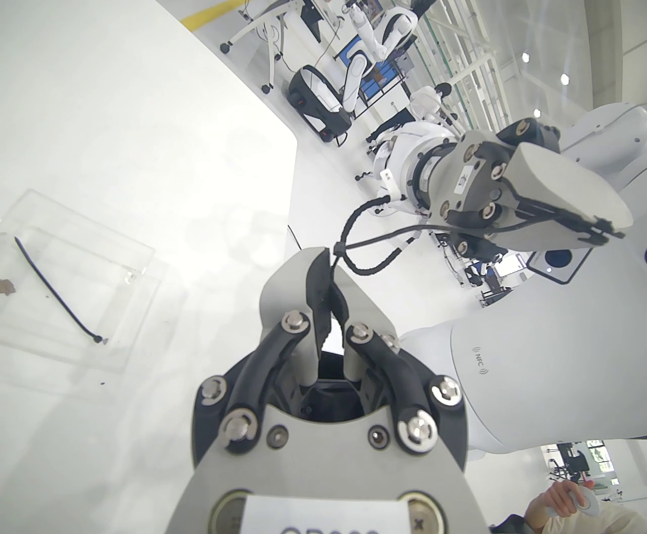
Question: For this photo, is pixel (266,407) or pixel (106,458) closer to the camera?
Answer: Pixel (266,407).

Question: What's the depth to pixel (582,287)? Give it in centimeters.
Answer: 26.1 cm.

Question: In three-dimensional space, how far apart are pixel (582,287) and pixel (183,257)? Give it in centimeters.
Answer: 45.7 cm.

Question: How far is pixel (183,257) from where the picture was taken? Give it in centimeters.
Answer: 26.5 cm.

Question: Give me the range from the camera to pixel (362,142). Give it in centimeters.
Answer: 383.1 cm.

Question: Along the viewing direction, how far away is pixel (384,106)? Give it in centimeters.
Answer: 414.3 cm.

